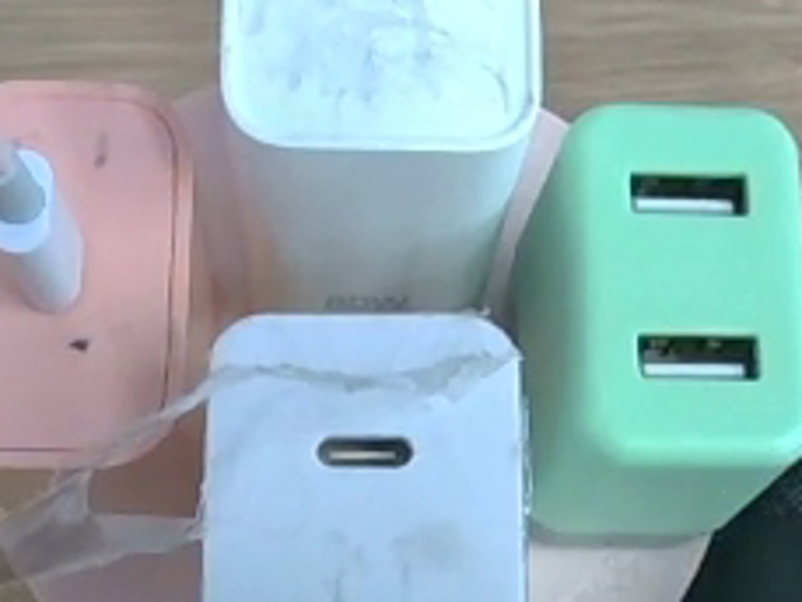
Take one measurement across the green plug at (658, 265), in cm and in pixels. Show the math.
True size ≈ 4.6 cm
Edge pixels: (645, 107), (681, 535)
Size in pixels = √((681 − 645)² + (535 − 107)²) = 430 px
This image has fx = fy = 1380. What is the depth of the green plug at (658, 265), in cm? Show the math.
Depth = focal length × true size / size in pixels = 1380 × 4.6 / 430 = 14.8 cm
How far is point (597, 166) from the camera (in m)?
0.139
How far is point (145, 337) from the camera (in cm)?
15.8
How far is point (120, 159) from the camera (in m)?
0.161
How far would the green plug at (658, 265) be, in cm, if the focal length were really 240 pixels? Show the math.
Depth = focal length × true size / size in pixels = 240 × 4.6 / 430 = 2.6 cm
